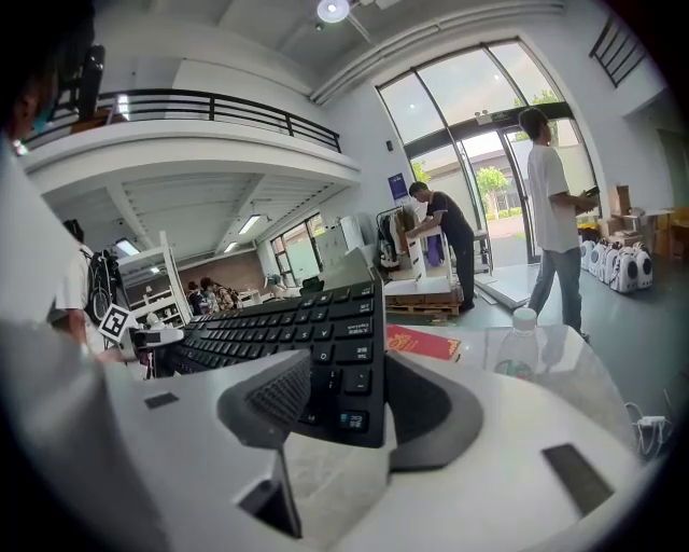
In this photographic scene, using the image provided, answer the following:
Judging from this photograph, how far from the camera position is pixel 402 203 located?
2893 mm

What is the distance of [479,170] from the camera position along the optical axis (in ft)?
7.104

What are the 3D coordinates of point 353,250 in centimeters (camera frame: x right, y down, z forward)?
(14.3, -41.4, 322.7)

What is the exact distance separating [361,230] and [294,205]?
6.204 ft

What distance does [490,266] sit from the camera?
7.492 ft

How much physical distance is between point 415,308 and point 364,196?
260.6 centimetres

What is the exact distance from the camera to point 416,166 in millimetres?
2845

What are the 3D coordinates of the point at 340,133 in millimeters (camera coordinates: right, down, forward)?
(-144, -3439, 3336)

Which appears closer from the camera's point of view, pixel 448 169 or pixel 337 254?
pixel 448 169

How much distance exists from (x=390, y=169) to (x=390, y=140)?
657 millimetres

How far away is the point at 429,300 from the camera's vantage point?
1955mm

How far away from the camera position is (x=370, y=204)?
11.105 ft

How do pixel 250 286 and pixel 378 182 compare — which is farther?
pixel 250 286

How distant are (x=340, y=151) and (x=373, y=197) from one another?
1.546 meters

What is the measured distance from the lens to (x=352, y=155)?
131.72 inches

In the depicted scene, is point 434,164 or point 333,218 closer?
point 434,164

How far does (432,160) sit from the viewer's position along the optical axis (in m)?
2.625

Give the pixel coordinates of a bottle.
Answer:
(521, 343)
